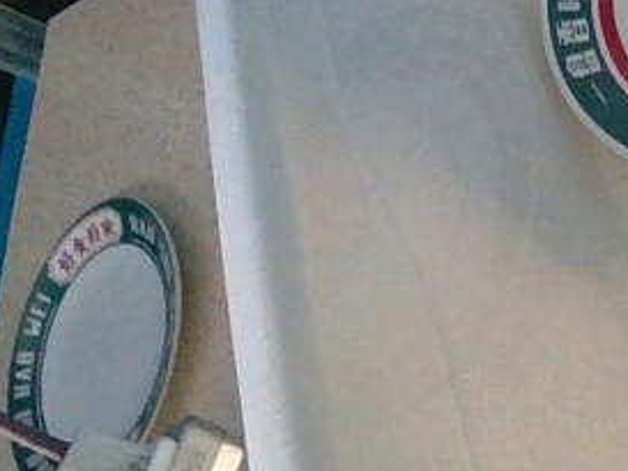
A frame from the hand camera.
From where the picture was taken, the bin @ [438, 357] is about 22.9 centimetres away.
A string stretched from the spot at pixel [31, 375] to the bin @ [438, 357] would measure 43.3 centimetres.
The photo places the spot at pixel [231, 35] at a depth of 23.2 centimetres.
